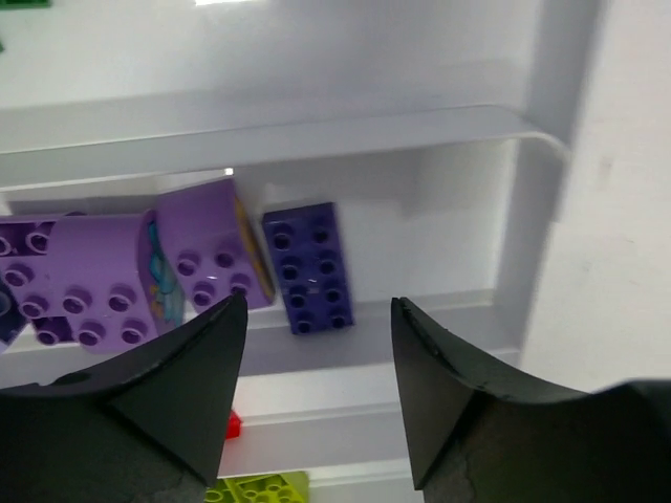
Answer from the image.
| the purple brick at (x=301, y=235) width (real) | 30 mm. |
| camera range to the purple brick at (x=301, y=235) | 174 mm. |
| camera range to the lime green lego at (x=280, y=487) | 254 mm. |
